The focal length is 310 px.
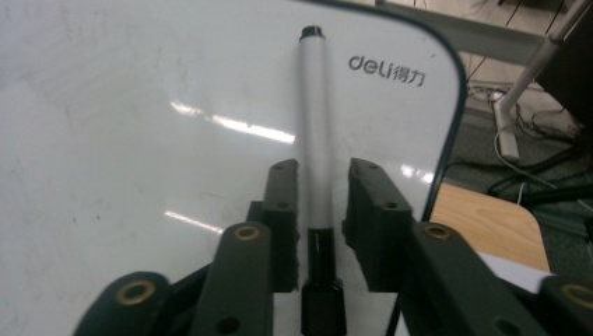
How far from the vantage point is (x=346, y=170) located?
0.110m

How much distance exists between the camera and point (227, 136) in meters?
0.127

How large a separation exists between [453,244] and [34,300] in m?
0.174

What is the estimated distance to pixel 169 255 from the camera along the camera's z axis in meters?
0.129

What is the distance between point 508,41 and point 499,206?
142.2 cm

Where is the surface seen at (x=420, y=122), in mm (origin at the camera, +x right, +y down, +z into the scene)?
(48, -17, 116)

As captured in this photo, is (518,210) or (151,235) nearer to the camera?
(151,235)

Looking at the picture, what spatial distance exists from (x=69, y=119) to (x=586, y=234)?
5.486 ft

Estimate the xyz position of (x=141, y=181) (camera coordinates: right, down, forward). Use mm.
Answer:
(-67, 6, 132)

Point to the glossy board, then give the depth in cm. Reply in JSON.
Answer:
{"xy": [140, 105], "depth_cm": 13.3}

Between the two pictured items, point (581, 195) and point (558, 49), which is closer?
point (581, 195)

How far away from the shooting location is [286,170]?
94 millimetres

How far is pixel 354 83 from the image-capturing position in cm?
12.1

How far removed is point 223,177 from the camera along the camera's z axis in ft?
0.415

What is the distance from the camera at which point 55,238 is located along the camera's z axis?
0.137 metres

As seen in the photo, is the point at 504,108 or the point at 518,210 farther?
the point at 504,108

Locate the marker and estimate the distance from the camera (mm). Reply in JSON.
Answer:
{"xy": [316, 140], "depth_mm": 98}

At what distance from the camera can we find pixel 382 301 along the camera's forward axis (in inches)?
3.87
